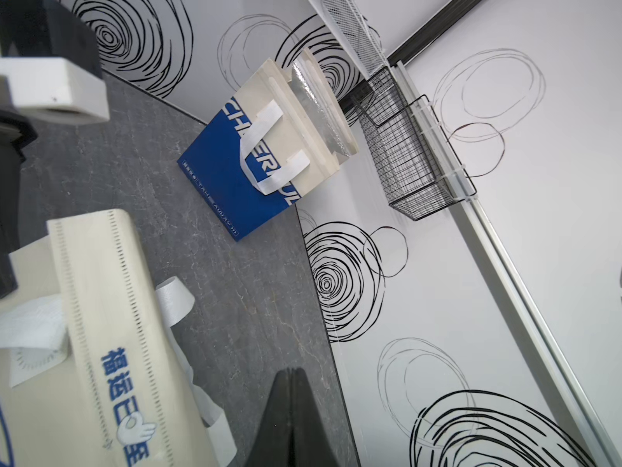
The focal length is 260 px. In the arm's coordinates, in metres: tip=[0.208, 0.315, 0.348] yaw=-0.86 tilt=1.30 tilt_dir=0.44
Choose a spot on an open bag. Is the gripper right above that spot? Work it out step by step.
Open bag: pixel (268, 153)
Going straight down, the gripper lands at: (188, 409)
Error right in the image: about 0.075 m
Error up in the image: about 0.372 m
Image right, in the arm's axes = (cos(yaw), sin(yaw)) = (cos(-0.86), sin(-0.86)) = (0.652, -0.758)
Image up, in the arm's axes = (-sin(yaw), cos(yaw)) = (0.758, 0.652)
Move = error right * image right + error up * image up = 0.075 * (0.652, -0.758) + 0.372 * (0.758, 0.652) = (0.331, 0.186) m
Target = tip + move = (0.208, 0.315) + (0.331, 0.186) = (0.539, 0.501) m
Length of the move = sqrt(0.331^2 + 0.186^2) = 0.380 m
Lined up (within 0.02 m)? 0.380 >= 0.02, so no
